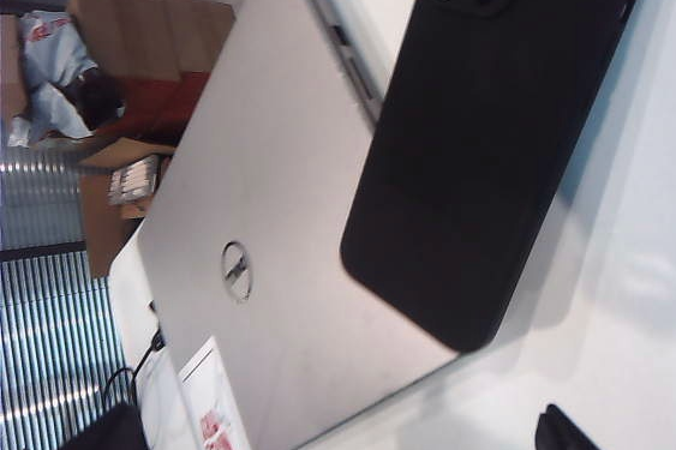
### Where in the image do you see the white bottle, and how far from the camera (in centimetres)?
I don't see any white bottle in this image.

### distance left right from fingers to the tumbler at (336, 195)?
I can't tell, because I don't see any tumbler.

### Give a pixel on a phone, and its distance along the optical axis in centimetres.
(492, 130), 19.8 centimeters

